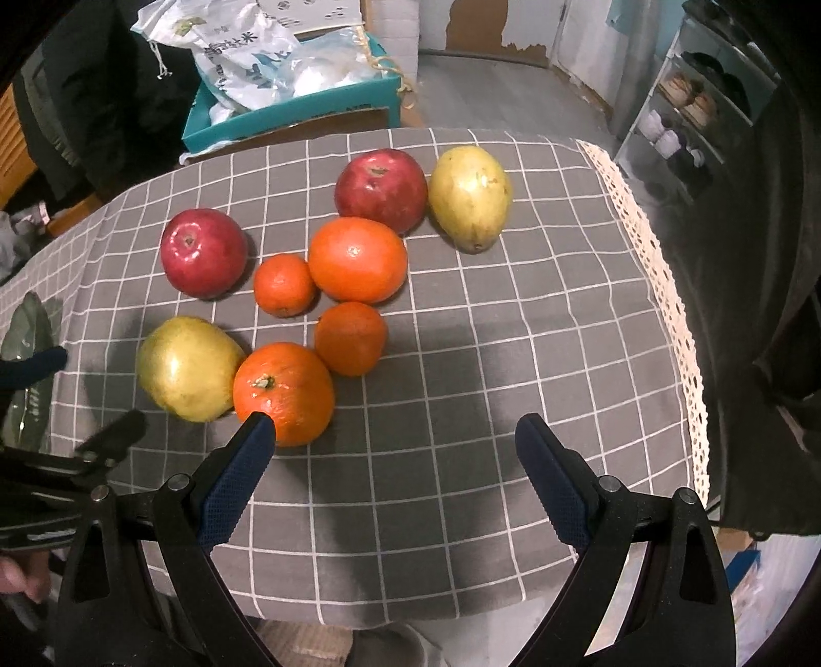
If you tore the picture into two strips with a vertical tear separating the yellow-green fruit at 189,362 from the orange at 357,258, which strip would the yellow-green fruit at 189,362 be on, the right or left strip?
Answer: left
Suppose the robot is aiming for the yellow-green fruit at 189,362 but is positioned above the orange at 357,258 by mistake. To fix this, should it move right or left?
Answer: left
If the items were listed from top to bottom as they appear in the image, would the yellow-green fruit at 189,362 come after the orange at 357,258?
Answer: yes
